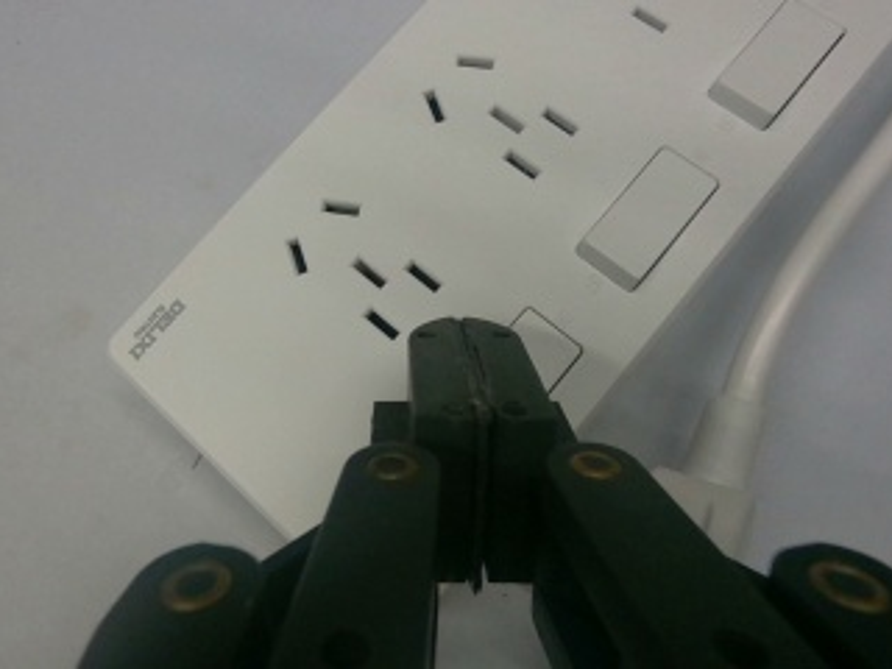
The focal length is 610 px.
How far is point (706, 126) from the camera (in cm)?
12.3
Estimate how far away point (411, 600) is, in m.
0.054
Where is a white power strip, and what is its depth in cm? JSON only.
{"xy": [528, 177], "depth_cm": 12.5}
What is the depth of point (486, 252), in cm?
12.2
